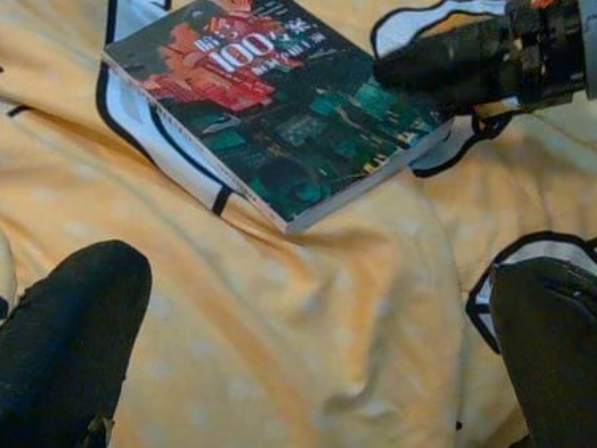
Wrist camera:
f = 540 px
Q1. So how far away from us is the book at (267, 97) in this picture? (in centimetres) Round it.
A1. 35 centimetres from the camera.

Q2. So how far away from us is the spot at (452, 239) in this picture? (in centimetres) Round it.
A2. 34 centimetres from the camera.

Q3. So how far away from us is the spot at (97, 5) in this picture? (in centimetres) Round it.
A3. 37 centimetres from the camera.

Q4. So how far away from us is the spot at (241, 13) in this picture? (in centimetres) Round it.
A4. 40 centimetres from the camera.

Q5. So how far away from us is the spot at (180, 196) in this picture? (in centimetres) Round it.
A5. 30 centimetres from the camera.

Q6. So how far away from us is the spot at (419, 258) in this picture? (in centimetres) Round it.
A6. 31 centimetres from the camera.

